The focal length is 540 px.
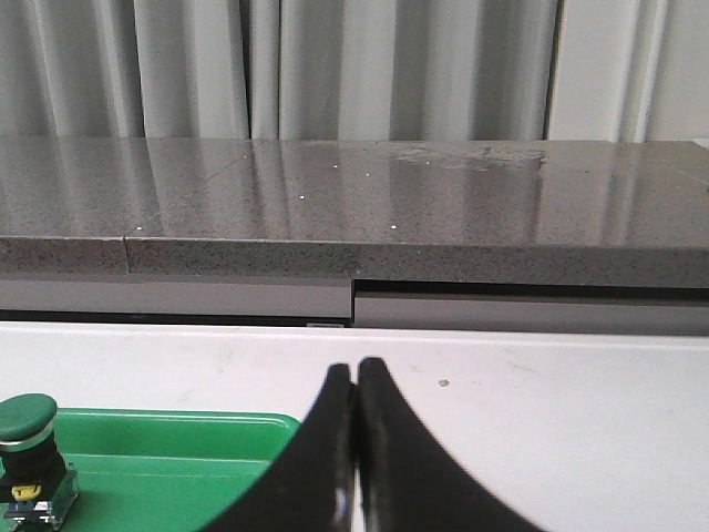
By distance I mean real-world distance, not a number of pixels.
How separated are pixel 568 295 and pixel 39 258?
0.54 metres

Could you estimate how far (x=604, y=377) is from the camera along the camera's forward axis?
1.580 ft

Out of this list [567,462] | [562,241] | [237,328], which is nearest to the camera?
[567,462]

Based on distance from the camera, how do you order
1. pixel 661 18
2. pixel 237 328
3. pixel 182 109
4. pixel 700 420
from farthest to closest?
pixel 182 109 → pixel 661 18 → pixel 237 328 → pixel 700 420

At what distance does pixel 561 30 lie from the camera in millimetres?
1026

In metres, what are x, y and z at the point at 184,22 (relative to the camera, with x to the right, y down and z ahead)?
(-0.326, -0.451, 1.077)

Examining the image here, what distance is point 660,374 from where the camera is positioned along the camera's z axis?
0.49m

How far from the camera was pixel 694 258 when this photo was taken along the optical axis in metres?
0.51

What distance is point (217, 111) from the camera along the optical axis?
43.98 inches

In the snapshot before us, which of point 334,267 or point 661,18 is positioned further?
point 661,18

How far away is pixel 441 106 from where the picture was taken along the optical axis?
1.12m

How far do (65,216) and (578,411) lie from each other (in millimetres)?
551

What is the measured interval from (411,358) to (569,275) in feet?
0.56

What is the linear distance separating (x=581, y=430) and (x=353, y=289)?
0.799 ft

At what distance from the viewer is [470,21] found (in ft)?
3.40

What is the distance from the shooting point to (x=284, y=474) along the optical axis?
0.07 metres

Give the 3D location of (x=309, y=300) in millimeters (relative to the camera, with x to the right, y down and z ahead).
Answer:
(-43, 50, 566)

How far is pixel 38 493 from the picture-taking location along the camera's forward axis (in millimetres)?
312

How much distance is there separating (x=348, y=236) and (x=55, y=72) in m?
0.89

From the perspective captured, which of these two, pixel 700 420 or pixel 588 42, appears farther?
pixel 588 42

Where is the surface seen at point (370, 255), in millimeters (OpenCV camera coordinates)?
(19, 2, 526)

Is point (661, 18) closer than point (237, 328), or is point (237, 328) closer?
point (237, 328)

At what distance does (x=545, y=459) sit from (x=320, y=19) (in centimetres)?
92.3
